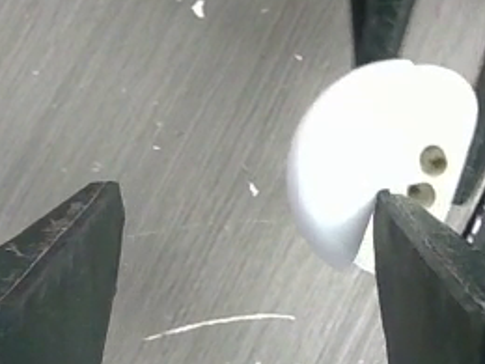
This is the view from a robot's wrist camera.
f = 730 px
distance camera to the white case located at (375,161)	15.3 cm
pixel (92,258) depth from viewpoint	12.7 cm
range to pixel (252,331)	39.8 cm
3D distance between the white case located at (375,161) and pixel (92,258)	6.2 cm
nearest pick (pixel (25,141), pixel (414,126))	pixel (414,126)
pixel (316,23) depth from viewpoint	41.4 cm
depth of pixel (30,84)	39.9 cm
